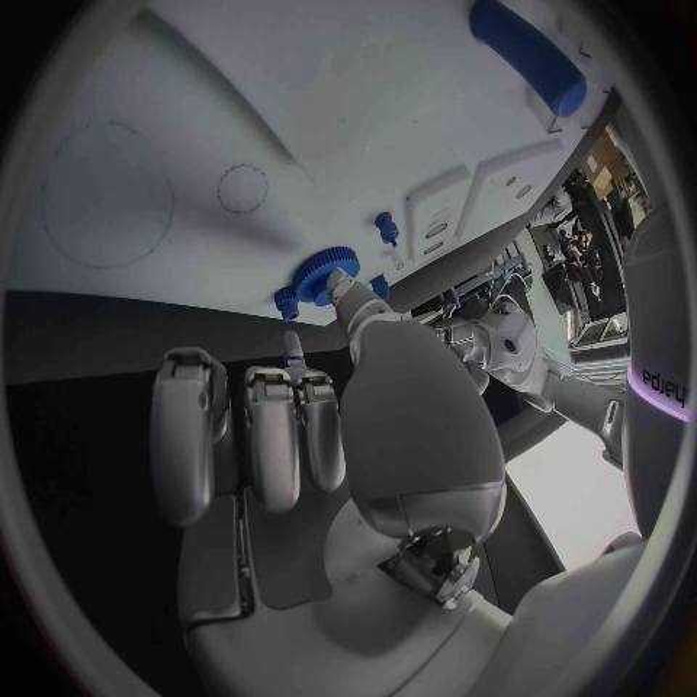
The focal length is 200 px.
point (484, 163) camera depth ... 10 centimeters
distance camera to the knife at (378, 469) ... Not in the image
viewer distance to point (372, 189) ... 10 centimeters
gear position in the image ... (324, 270)
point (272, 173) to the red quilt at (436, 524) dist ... Can't see any red quilt
